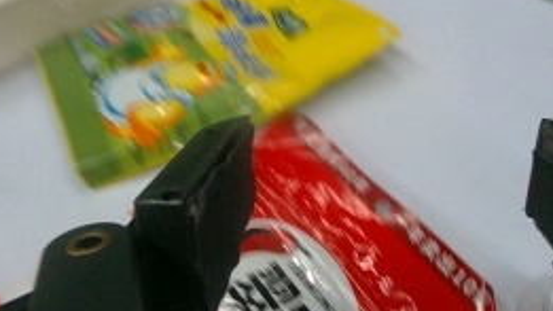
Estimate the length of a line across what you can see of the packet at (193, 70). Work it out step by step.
True size ≈ 19.7 cm
Edge pixels: (62, 117), (365, 9)
Apparent size = √((365 − 62)² + (117 − 9)²) = 322 px
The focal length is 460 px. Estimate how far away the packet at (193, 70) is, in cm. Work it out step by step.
Depth = focal length × true size ÷ apparent size = 460 × 19.7 ÷ 322 = 28.1 cm
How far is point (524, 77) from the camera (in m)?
0.311
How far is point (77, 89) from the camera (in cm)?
26.2
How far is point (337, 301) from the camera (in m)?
0.197
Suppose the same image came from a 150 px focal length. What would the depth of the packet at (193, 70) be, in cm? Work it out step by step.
Depth = focal length × true size ÷ apparent size = 150 × 19.7 ÷ 322 = 9.2 cm
